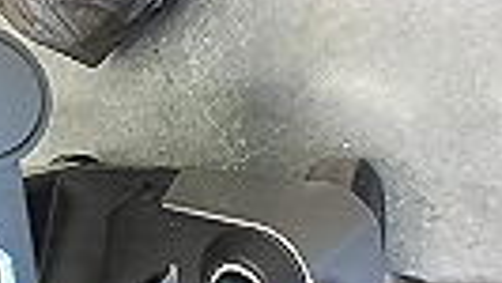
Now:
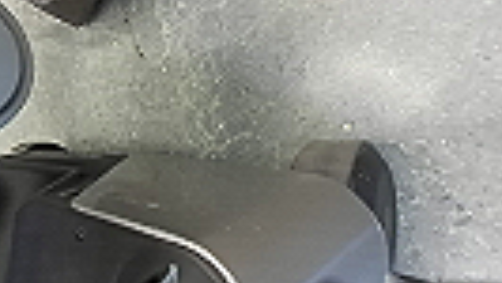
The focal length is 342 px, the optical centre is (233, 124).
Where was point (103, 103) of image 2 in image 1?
[133, 121]
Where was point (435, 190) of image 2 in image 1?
[414, 194]
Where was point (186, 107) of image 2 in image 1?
[211, 126]
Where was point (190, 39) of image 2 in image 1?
[215, 70]
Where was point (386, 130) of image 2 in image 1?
[376, 148]
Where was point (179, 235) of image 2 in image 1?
[253, 221]
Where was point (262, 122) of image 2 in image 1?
[277, 140]
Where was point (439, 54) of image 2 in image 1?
[415, 92]
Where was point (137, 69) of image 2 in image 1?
[166, 93]
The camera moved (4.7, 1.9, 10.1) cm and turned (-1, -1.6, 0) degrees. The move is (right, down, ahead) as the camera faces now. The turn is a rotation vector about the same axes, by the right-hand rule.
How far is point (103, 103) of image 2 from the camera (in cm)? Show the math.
Same point in image 1: (133, 121)
Lens distortion: small
With the camera's turn undone = (133, 121) rotated by (1, 1.6, 0) degrees = (143, 115)
Disparity in x = 143 - 103 = 40 px
Pixels from centre = 143 - 233 = -90 px
Depth = (focal length * move right - pixels from centre * move ahead) / disparity = (342 * 4.7 - (-90) * 10.1) / 40 = (1607.4 - (-909)) / 40 = 2516.4 / 40 = 62.9 cm
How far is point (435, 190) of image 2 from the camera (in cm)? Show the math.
Same point in image 1: (414, 194)
Lens distortion: small
With the camera's turn undone = (414, 194) rotated by (1, 1.6, 0) degrees = (426, 189)
Disparity in x = 426 - 435 = -9 px, too small to triangulate
Depth by eye: about 32.5 cm
